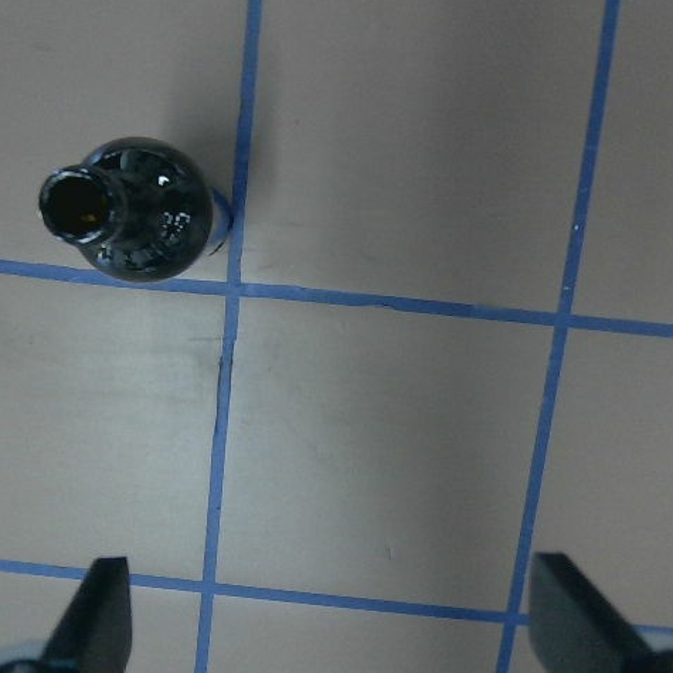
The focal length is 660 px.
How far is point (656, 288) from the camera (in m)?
0.472
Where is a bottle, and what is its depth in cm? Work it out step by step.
Location: (139, 211)
Edge pixels: (96, 150), (174, 275)
Span in pixels = √((174 − 96)² + (275 − 150)²) = 147 px
Physical span ≈ 7.0 cm
Distance = focal length × physical span / span in pixels = 660 × 7.0 / 147 = 31.4 cm
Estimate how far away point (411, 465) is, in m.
0.498
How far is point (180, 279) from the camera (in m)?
0.478
